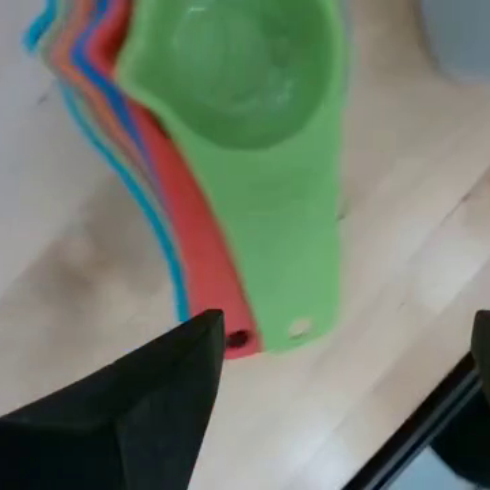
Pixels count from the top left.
Sweeping your gaze up the frame from its lower edge, which would you notice first, the measuring cups at (234, 82) or the handles at (281, 320)?
=> the handles
If this image loads line by line from the top down, which of the handles at (281, 320) or the measuring cups at (234, 82) appears on screen first?
=> the measuring cups
